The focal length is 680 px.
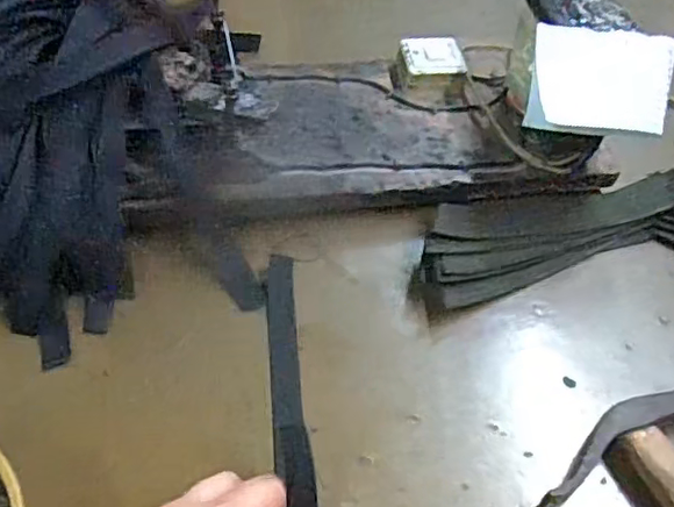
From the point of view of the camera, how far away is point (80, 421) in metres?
0.372

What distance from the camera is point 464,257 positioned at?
44.1cm

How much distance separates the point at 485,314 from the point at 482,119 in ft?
0.521

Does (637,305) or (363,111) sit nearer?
(637,305)

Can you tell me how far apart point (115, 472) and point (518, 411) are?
22.2 centimetres

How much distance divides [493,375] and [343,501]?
119 millimetres

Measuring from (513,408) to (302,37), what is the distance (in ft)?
2.455

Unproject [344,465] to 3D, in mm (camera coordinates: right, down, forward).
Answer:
(4, 111, 357)

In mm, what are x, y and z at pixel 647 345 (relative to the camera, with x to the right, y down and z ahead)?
(194, 58, 428)

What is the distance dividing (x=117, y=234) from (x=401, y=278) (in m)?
0.179

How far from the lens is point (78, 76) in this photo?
16.44 inches

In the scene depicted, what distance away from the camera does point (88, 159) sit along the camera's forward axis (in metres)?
0.419

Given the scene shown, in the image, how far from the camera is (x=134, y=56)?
0.432m

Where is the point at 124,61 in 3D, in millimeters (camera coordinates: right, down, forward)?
(-133, -121, 430)

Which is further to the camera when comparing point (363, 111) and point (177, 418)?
point (363, 111)

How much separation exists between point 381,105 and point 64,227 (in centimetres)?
24.0

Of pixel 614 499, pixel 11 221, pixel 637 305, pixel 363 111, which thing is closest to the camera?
pixel 614 499

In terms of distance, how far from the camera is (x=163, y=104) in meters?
0.433

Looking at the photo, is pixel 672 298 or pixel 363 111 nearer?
pixel 672 298

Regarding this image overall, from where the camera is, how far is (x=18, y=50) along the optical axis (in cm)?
39.9

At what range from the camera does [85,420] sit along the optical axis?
1.223 ft

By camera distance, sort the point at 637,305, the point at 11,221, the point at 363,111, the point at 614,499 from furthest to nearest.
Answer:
the point at 363,111 > the point at 637,305 > the point at 11,221 > the point at 614,499

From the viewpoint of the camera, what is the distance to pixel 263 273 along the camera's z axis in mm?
435
